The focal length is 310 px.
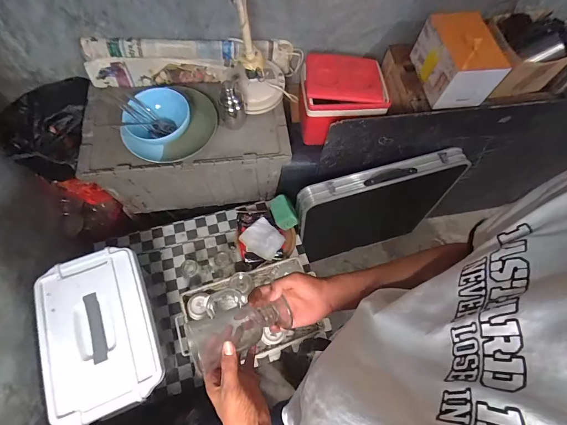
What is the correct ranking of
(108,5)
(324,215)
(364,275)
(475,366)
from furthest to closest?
(324,215), (108,5), (364,275), (475,366)

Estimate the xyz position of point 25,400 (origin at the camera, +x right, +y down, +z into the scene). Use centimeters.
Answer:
(-58.5, 42.5, 69.9)

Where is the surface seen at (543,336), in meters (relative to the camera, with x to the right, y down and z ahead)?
(0.153, 0.073, 0.182)

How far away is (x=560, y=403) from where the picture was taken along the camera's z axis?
157 millimetres

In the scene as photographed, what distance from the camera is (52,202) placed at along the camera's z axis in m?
1.051

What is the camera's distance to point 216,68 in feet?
3.212

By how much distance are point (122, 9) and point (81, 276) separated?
2.376 ft

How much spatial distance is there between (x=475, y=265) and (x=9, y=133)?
1181 millimetres

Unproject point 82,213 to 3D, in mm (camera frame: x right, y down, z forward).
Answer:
(-732, 5, 1126)

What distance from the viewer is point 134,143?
829 millimetres

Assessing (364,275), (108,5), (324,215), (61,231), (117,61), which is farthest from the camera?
(324,215)

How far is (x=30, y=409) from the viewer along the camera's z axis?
70.1cm

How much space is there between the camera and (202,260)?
106.3 cm

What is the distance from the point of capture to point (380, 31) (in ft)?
3.499

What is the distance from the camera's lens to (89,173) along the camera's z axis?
843 mm

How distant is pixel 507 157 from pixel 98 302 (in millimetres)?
1443

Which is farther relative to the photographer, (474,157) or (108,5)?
(474,157)

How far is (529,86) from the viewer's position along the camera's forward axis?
3.194 ft

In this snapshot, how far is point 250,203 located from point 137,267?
471 millimetres

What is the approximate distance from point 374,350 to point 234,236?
2.643 feet

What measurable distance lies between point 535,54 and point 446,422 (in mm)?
1111

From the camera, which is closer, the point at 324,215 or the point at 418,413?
the point at 418,413

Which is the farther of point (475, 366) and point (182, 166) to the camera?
point (182, 166)
